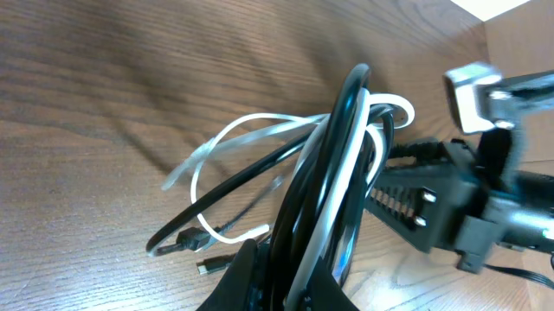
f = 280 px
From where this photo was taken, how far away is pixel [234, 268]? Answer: 7.1 centimetres
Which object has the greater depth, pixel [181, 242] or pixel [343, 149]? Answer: Pixel [181, 242]
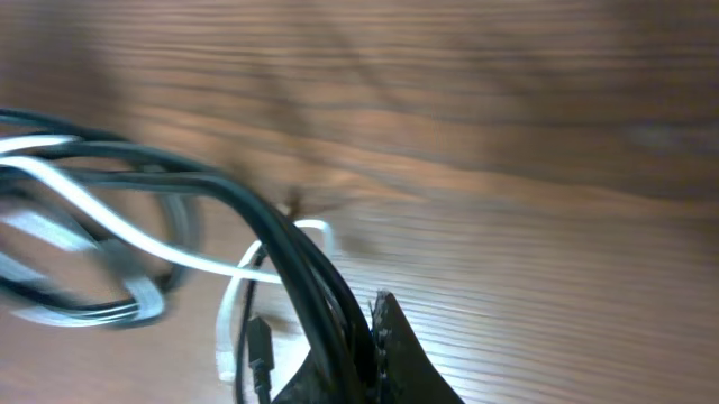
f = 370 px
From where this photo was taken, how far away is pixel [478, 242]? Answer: 19.9 centimetres
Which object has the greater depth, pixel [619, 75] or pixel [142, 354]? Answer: Pixel [142, 354]
